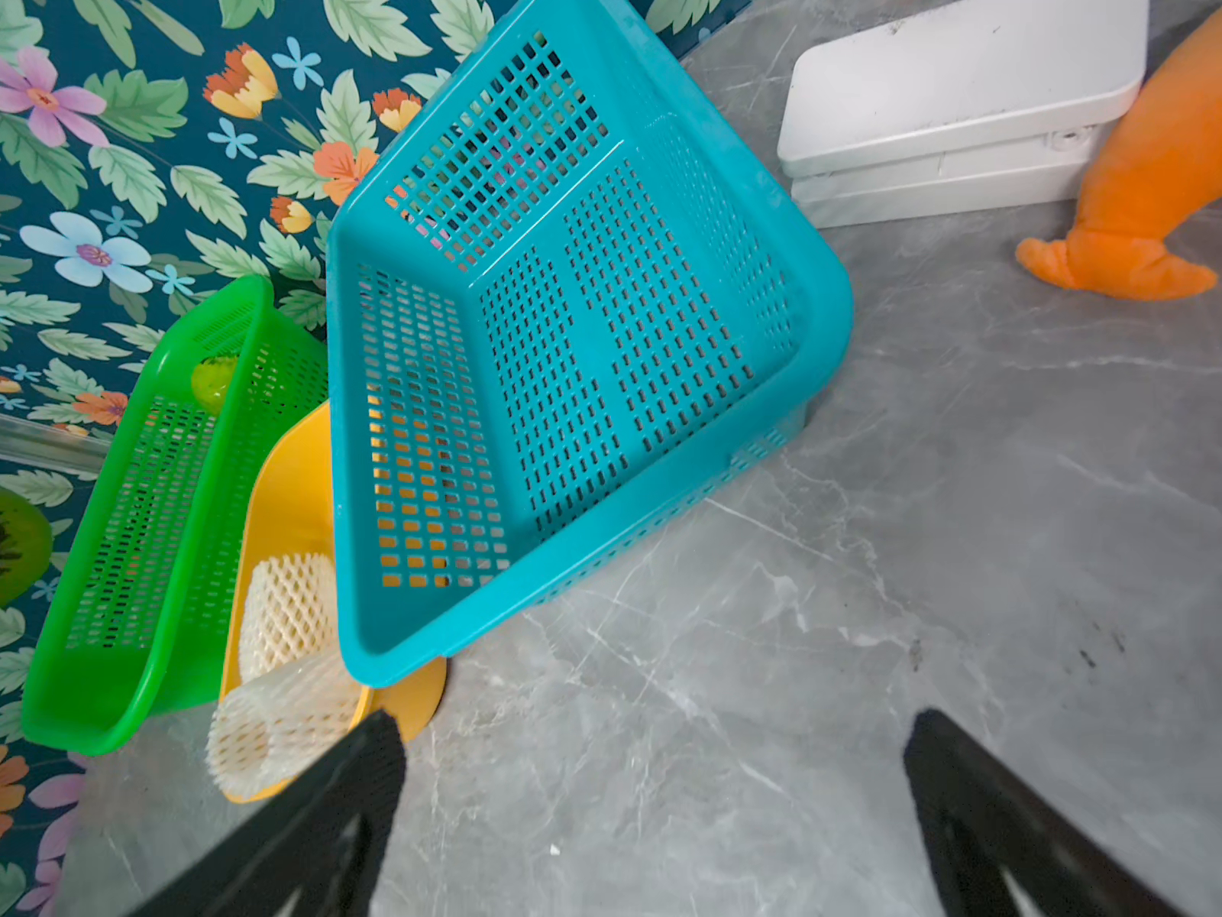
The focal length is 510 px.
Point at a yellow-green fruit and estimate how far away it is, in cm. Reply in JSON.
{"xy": [212, 377], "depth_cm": 50.4}
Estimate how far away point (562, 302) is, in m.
0.388
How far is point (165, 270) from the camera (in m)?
0.511
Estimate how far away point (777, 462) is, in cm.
27.2
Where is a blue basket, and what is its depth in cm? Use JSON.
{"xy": [589, 294], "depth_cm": 37.5}
